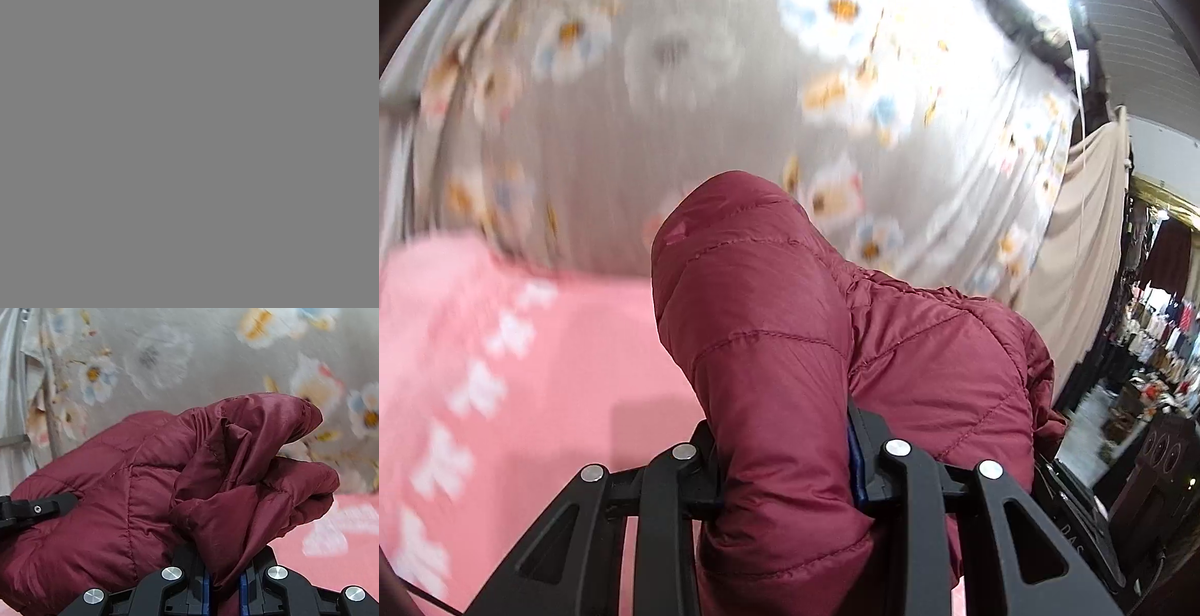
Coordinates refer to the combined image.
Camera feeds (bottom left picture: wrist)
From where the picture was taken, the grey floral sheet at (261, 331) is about 581 millimetres away.
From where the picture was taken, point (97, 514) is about 118 millimetres away.
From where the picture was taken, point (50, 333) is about 766 millimetres away.
